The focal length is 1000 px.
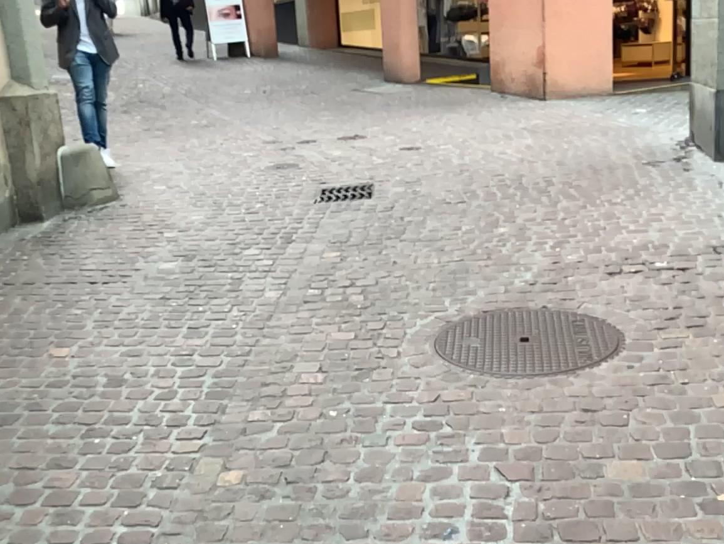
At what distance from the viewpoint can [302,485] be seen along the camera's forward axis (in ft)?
9.50

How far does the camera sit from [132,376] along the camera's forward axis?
3790 mm

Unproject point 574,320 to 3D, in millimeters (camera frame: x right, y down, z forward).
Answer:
(844, 191, 4007)

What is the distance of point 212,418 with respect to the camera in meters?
3.38

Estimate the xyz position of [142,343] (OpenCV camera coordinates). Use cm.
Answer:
(-92, 30, 413)

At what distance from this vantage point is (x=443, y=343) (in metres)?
3.90

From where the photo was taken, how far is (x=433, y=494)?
2.78 m

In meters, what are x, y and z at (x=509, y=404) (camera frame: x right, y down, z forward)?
(0.48, 0.44, 3.30)

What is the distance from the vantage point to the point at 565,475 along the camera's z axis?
2.81m

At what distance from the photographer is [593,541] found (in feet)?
8.15

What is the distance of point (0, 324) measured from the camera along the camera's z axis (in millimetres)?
4444

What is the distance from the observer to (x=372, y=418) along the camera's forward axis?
3.29 metres
